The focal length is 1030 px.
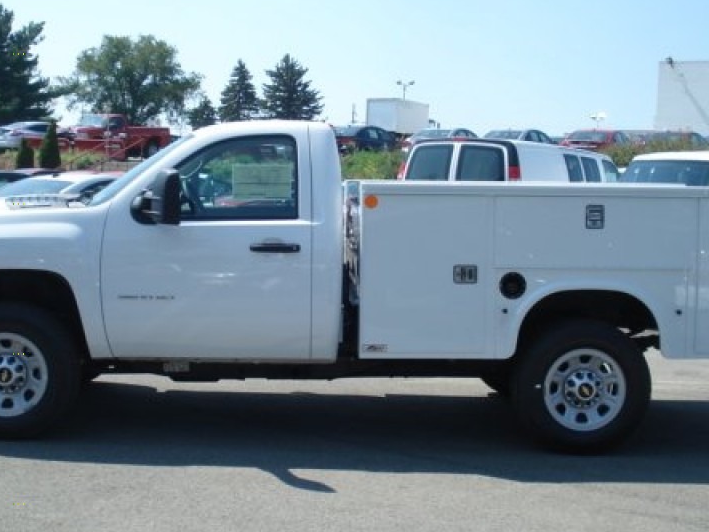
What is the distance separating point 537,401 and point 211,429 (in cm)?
233

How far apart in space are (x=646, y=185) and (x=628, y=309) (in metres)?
0.92

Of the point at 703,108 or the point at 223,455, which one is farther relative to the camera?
the point at 703,108

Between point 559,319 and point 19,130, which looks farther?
point 19,130

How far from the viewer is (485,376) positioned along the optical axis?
7.67m

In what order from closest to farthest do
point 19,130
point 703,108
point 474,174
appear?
1. point 474,174
2. point 19,130
3. point 703,108

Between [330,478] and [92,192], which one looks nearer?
[330,478]

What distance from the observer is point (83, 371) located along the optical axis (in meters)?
7.51

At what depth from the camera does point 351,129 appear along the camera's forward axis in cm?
3979

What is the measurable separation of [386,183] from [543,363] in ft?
5.21

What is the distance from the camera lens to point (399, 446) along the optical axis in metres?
7.19

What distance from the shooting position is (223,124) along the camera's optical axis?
7.21 m

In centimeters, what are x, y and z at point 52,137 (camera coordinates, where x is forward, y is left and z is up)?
(3378, 1001, 426)

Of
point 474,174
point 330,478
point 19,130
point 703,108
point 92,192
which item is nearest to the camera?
point 330,478

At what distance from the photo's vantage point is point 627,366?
22.7 ft

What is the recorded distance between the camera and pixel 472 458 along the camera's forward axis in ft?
22.8

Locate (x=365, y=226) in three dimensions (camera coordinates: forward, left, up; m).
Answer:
(6.81, -0.07, 0.26)

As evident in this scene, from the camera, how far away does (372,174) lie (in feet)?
89.9

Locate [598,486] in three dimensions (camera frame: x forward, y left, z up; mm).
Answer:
(6379, -1490, -1346)

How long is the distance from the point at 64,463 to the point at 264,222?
200cm

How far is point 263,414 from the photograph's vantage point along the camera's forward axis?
7.99 meters

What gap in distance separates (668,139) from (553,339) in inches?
1186

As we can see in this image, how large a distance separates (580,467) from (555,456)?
10.6 inches
